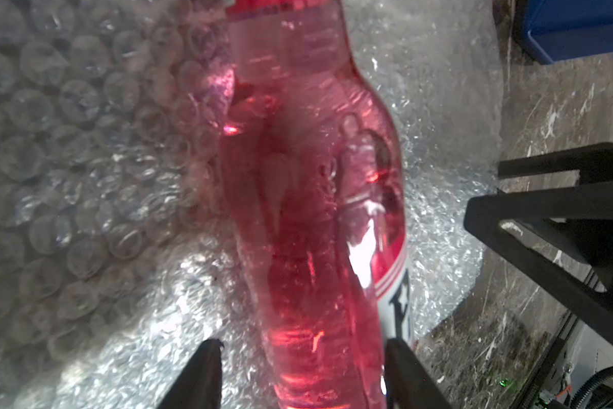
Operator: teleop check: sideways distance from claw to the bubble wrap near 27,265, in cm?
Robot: Approximately 7.0 centimeters to the left.
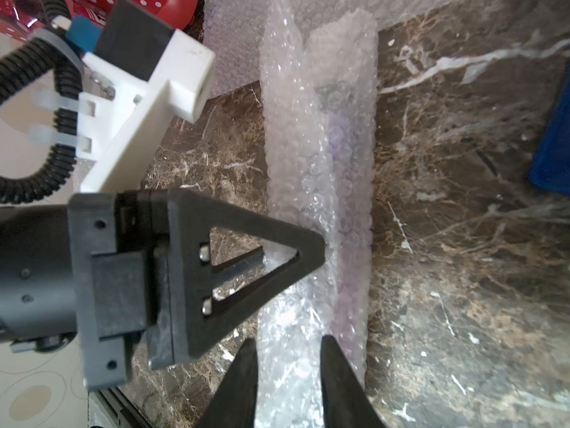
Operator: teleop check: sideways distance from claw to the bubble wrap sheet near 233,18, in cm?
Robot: Approximately 6.2 centimeters to the left.
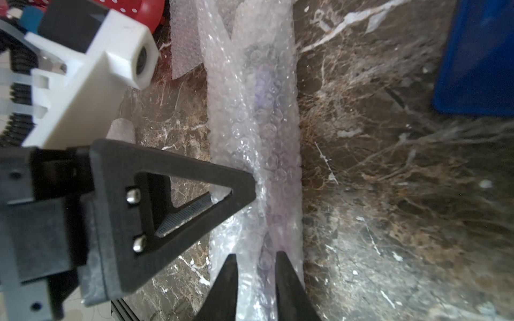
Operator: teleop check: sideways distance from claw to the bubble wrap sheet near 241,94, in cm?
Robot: Approximately 1.0 centimeters to the left.
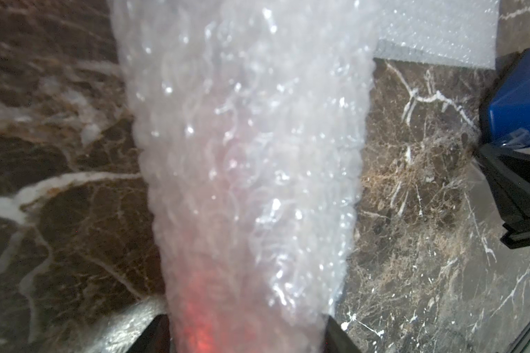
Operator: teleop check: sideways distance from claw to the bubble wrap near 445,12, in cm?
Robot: Approximately 17.8 centimeters to the right.
